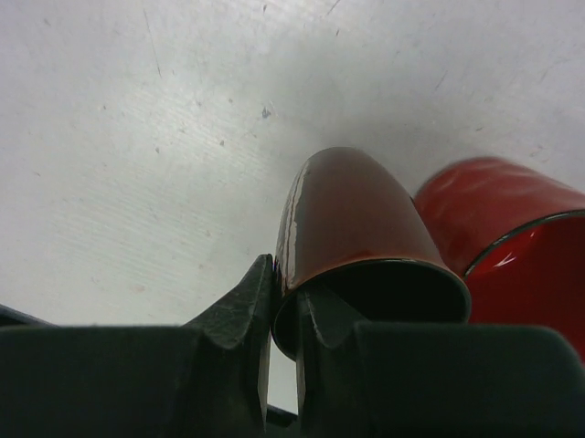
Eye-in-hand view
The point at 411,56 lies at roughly 18.3 cm from the camera.
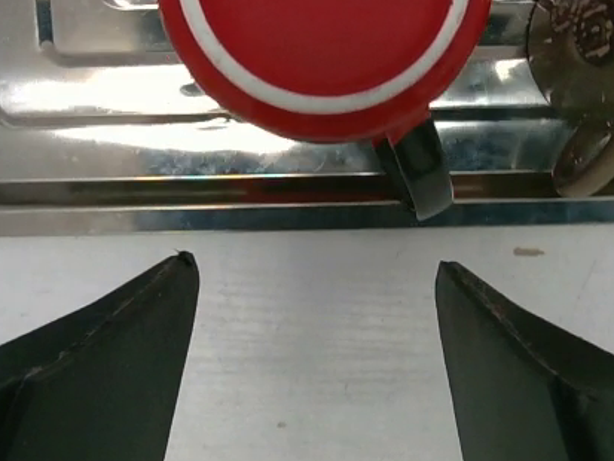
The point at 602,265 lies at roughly 23.0 cm from the camera.
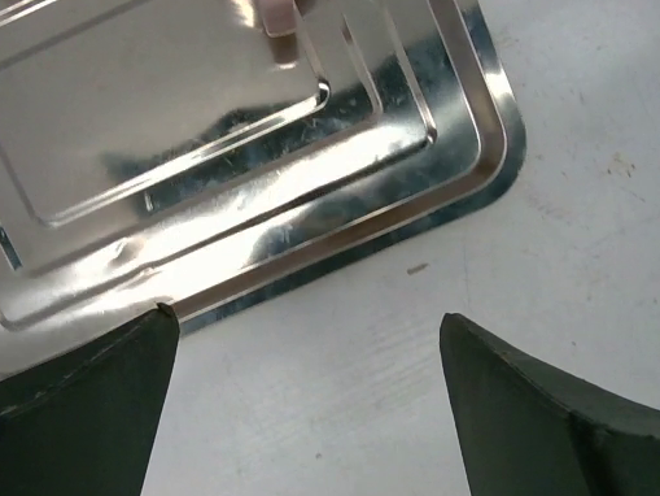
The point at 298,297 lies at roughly 28.4 cm from the camera.
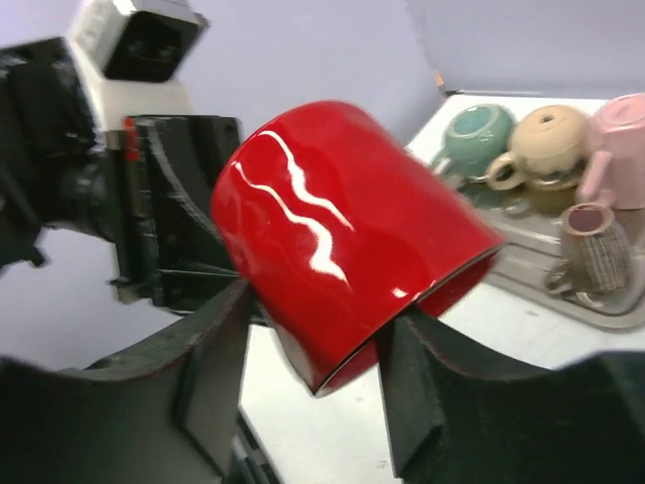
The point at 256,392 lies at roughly 60.2 cm from the camera.
